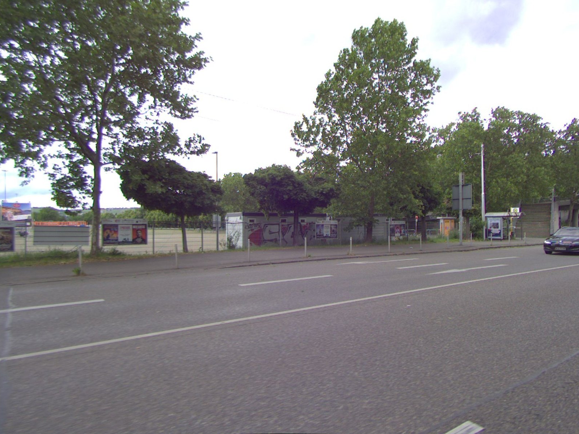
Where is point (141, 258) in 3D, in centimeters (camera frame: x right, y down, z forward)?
(-606, 163, 1457)

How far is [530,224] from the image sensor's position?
47.4 m

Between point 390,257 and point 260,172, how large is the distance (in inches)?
332

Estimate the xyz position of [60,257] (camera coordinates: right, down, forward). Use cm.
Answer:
(-919, 155, 1422)

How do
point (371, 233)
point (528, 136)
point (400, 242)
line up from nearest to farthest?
point (400, 242), point (371, 233), point (528, 136)

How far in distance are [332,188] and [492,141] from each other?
40.8 m

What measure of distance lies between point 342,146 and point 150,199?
54.7ft

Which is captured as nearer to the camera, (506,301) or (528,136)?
(506,301)

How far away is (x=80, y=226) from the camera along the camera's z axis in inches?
609

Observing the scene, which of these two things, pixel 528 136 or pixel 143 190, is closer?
pixel 143 190

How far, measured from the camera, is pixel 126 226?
653 inches

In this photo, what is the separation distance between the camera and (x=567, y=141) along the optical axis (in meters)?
52.1

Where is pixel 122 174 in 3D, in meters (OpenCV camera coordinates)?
(-7.53, -1.84, 15.99)

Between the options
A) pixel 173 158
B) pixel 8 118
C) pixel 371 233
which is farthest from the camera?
pixel 371 233

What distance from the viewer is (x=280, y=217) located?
83.6 feet

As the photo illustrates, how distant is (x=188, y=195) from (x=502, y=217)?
35.6m

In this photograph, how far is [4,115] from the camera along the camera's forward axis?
39.4 ft

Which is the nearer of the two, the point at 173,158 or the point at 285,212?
the point at 173,158

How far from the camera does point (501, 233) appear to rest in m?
38.1

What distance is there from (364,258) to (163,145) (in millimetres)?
9617

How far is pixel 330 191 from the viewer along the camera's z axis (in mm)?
20237

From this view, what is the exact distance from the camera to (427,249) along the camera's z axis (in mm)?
21019

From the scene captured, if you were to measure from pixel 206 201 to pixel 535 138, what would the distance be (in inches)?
1992
